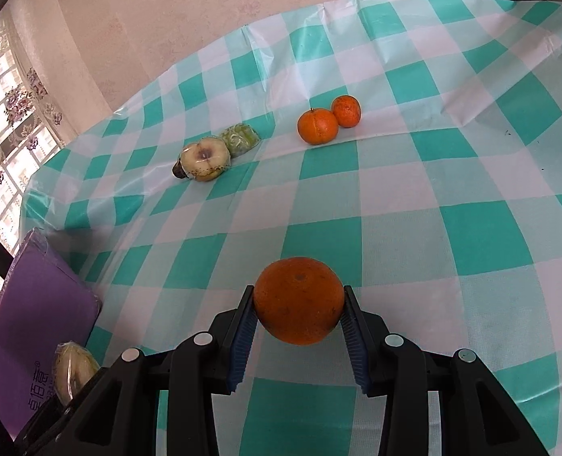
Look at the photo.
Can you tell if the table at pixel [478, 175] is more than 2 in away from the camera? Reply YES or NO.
YES.
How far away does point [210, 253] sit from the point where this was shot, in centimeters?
20.9 cm.
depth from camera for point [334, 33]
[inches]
10.7 in.
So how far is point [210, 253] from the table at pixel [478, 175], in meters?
0.235 m.
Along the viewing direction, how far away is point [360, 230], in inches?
6.4 in.
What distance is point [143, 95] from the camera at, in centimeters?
41.6 cm.
